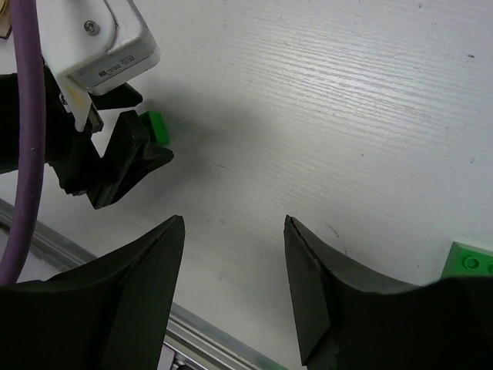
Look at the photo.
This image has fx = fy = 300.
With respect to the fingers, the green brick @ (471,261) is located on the right.
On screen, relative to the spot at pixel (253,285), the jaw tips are higher.
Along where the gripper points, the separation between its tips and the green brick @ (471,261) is 1.2 cm.
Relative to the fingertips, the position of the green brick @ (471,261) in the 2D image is lower.
